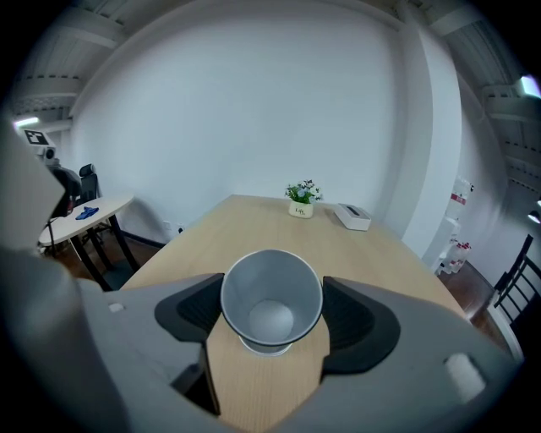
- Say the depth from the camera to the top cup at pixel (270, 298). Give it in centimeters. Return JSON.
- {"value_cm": 10.5}
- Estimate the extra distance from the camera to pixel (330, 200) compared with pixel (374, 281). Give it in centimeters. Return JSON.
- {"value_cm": 58.7}
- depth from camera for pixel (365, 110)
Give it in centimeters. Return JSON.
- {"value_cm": 57.6}
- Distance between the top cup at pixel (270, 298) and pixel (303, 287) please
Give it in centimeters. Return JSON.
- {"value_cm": 3.5}
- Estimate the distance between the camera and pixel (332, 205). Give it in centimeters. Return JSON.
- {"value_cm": 86.4}
